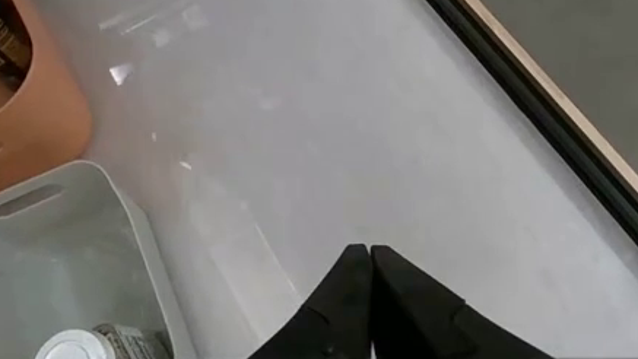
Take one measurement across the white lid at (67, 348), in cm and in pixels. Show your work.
Actual size: about 4.0 cm
Edges: (38, 351), (110, 345)
Size in the image = sqrt((110 - 38)^2 + (351 - 345)^2) = 72 px
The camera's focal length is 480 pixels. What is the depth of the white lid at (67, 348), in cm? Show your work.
Depth = focal length * actual size / size in the image = 480 * 4.0 / 72 = 26.7 cm
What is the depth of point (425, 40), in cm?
46.8
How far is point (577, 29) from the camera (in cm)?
141.8
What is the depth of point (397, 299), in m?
0.078
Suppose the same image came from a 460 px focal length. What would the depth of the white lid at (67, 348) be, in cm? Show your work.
Depth = focal length * actual size / size in the image = 460 * 4.0 / 72 = 25.6 cm
